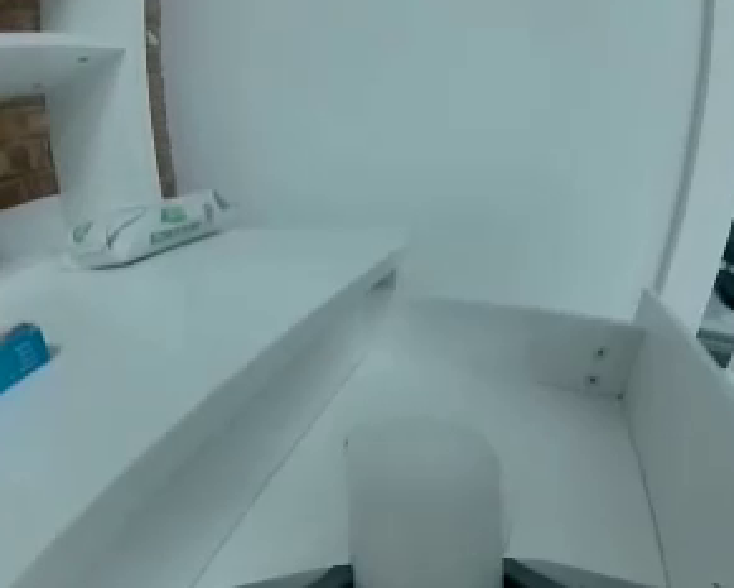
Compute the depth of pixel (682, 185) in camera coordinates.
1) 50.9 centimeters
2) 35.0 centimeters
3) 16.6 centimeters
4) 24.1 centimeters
1)

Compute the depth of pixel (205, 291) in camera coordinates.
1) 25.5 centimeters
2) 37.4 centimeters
1)

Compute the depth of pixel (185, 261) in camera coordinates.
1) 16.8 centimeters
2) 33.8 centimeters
2)

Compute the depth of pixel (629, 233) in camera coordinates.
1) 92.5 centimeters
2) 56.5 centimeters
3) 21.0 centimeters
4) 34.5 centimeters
2)

